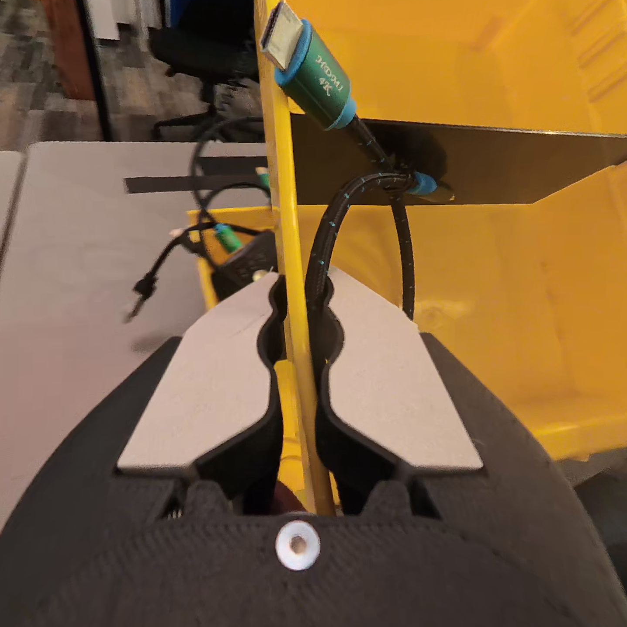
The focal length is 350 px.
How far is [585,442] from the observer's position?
0.574 feet

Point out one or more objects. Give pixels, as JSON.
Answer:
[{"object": "braided HDMI cable", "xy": [317, 271]}]

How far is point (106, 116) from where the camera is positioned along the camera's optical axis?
1749mm

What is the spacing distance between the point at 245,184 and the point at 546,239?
0.467m

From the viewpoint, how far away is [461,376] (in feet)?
0.271

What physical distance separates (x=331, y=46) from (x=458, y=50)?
0.314 ft

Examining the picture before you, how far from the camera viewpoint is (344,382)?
0.080 meters

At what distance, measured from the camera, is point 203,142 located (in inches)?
24.85

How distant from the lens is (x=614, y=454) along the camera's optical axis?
15.49 inches

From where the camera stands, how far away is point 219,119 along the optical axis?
197.4cm

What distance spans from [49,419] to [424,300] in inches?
12.85

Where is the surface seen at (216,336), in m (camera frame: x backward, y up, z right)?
(-0.092, -0.006, -0.026)

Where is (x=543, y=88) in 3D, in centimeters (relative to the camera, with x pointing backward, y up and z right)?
(-23.0, 14.7, 14.9)

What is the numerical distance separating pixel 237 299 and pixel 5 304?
0.407 meters

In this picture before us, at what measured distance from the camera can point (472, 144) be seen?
0.165m
